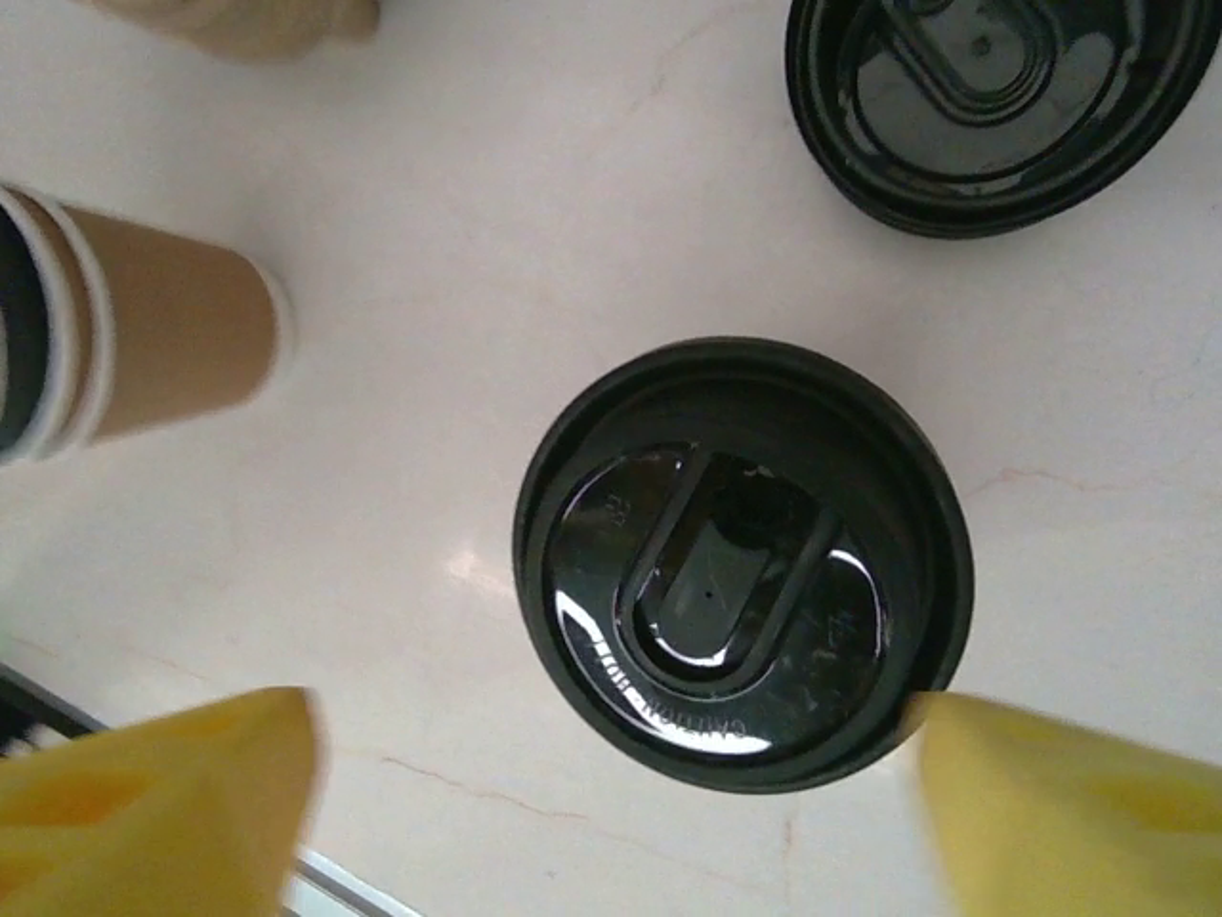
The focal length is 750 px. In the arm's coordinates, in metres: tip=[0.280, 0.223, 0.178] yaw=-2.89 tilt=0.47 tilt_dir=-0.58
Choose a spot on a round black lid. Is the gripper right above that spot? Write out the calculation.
Round black lid: pixel (35, 339)
Where the gripper would land: (691, 622)
Offset right in the picture ≈ -0.178 m
Offset up in the picture ≈ 0.051 m
Picture right, in the arm's axes = (cos(yaw), sin(yaw)) = (cos(-2.89), sin(-2.89)) = (-0.969, -0.249)
Picture up, in the arm's axes = (-sin(yaw), cos(yaw)) = (0.249, -0.969)
Move = offset right × picture right + offset up × picture up = -0.178 × (-0.969, -0.249) + 0.051 × (0.249, -0.969) = (0.185, -0.005) m
New position = tip + move = (0.280, 0.223) + (0.185, -0.005) = (0.465, 0.218) m
Distance to move = √(0.185² + (-0.005)²) = 0.185 m
Lined up (within 0.02 m)? 0.185 ≥ 0.02, so no
